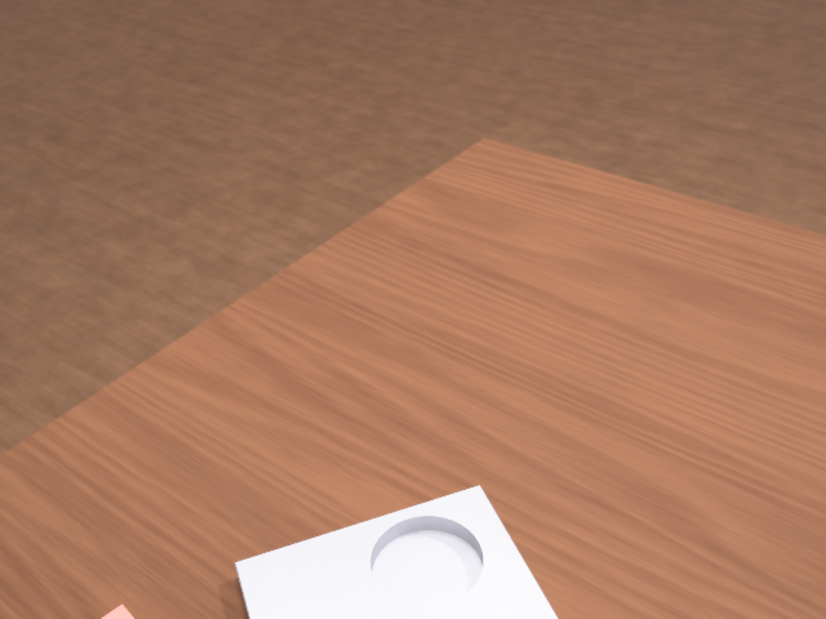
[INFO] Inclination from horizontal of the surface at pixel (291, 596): 0 deg
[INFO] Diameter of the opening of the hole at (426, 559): 4 cm
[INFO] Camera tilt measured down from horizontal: 36 deg
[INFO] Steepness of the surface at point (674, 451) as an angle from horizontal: 0 deg
